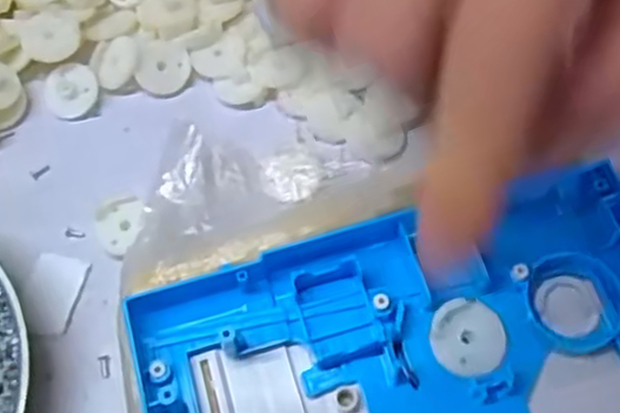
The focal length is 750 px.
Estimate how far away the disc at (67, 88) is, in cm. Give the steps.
Edge pixels: (70, 63), (70, 121)
Actual size: about 2.4 cm
Size in pixels = 121 - 63 = 58 px
Depth = focal length * actual size / size in pixels = 750 * 2.4 / 58 = 31.0 cm
